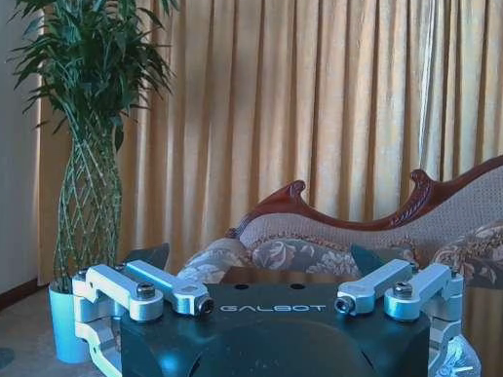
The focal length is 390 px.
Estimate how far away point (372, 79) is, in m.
2.307
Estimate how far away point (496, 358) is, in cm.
43.3
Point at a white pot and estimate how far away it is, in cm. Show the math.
Location: (65, 331)
Edges: (62, 293), (73, 364)
Span in pixels = sqrt((73 - 62)^2 + (364 - 293)^2) = 72 px
Real span: about 35.2 cm
Depth = focal length * real span / span in pixels = 390 * 35.2 / 72 = 190.7 cm
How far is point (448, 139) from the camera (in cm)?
225.9
